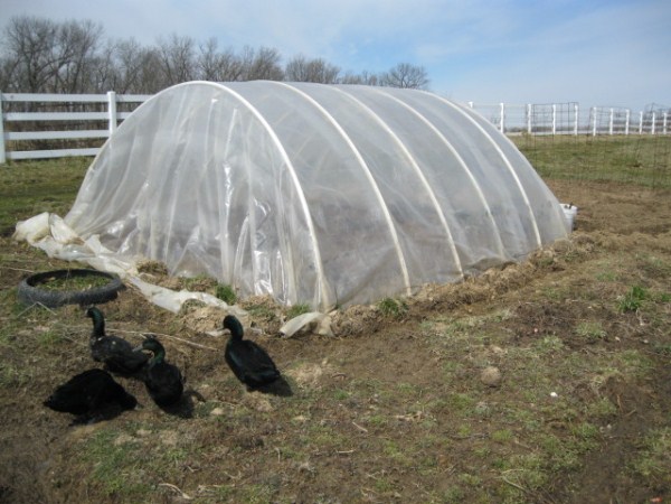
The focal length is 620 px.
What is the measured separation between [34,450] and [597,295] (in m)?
5.11

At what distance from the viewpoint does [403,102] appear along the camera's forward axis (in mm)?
8211

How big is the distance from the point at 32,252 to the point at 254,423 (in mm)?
4962

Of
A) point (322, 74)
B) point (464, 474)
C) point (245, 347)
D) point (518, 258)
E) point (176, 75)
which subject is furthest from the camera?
point (322, 74)

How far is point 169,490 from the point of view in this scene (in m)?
3.15

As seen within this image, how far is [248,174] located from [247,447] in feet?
10.7

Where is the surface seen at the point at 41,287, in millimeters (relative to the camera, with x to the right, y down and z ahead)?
(-2695, 323, 5684)

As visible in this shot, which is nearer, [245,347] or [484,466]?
[484,466]

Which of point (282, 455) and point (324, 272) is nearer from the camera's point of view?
point (282, 455)

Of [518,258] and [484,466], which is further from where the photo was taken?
[518,258]

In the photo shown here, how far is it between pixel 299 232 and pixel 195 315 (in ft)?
3.84

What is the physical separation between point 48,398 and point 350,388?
1959mm

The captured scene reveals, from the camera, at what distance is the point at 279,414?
3.92m

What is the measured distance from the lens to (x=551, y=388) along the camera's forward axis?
4328 mm

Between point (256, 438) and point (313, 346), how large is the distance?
147cm

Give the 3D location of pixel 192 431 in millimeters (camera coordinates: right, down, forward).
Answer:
(-841, 1059, 3652)

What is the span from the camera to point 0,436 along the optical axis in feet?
11.9

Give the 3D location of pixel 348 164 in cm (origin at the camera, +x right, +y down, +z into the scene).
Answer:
(13, -89, 629)

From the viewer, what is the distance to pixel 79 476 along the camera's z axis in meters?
3.25

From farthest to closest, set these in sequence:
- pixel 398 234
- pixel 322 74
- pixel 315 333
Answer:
pixel 322 74 > pixel 398 234 > pixel 315 333

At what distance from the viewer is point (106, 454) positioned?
341cm

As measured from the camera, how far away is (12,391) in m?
4.07

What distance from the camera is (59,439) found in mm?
3609
